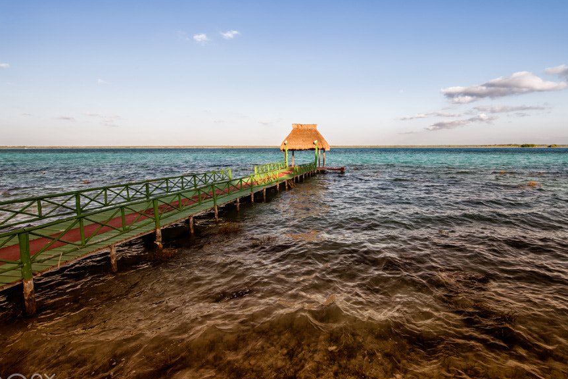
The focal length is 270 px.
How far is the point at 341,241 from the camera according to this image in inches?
467

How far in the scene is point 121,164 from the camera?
226ft

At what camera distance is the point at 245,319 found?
6.90m

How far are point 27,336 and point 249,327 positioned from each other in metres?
4.73

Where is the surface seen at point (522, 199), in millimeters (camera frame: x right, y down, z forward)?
(18221, 838, 17869)

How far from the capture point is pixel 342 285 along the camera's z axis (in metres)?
8.19

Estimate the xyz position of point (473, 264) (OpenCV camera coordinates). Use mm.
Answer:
(6804, 2689, 8669)

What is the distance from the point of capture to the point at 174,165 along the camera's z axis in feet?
216

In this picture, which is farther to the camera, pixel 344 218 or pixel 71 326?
pixel 344 218

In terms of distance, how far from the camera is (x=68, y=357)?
20.2 feet

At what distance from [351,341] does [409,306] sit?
2.12 meters

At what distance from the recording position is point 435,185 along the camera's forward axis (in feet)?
87.3

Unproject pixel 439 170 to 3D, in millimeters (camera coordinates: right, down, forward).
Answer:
(26755, -3073, 42261)

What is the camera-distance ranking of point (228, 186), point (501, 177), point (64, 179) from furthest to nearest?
point (64, 179) → point (501, 177) → point (228, 186)

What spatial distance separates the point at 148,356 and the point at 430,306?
258 inches

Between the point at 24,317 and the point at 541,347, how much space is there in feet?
39.0

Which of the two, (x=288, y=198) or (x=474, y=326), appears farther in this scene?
(x=288, y=198)

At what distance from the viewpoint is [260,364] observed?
547 cm

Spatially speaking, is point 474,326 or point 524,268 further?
point 524,268

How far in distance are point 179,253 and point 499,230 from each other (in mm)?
14682

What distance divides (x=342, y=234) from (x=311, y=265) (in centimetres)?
363

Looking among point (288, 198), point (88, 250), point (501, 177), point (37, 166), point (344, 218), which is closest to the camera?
point (88, 250)

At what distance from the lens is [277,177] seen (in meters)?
25.8
